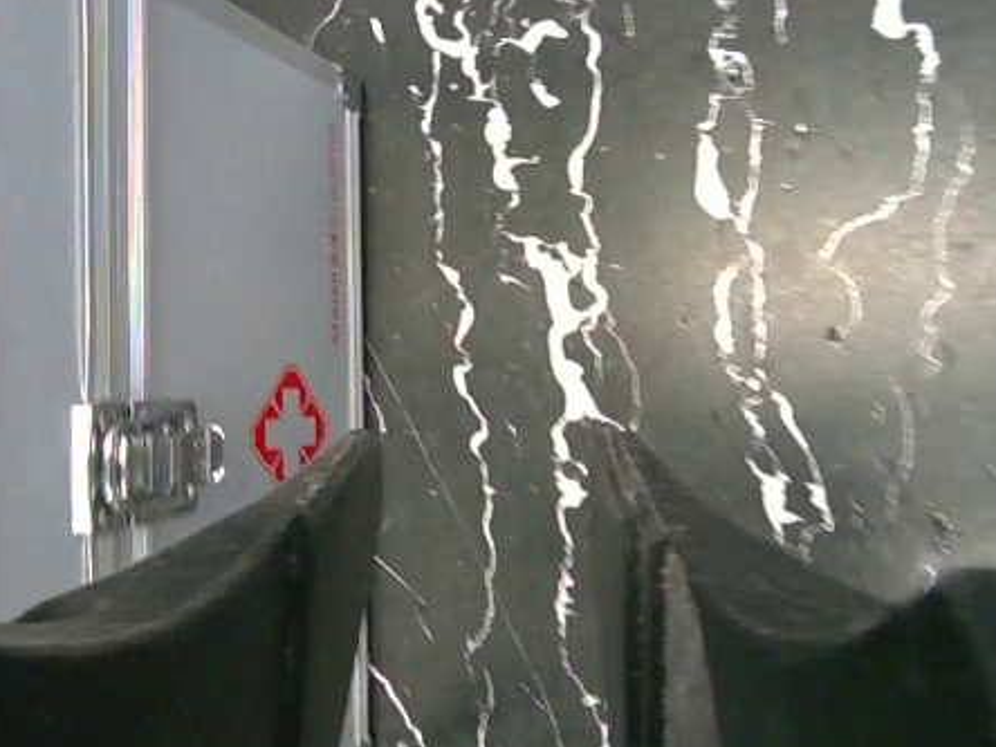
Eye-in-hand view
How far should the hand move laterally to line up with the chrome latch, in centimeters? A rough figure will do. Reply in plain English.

The lateral move that lines the hand up with the chrome latch is 8 centimetres to the left.

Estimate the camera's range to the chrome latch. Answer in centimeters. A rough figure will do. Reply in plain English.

The chrome latch is at a depth of 20 centimetres.

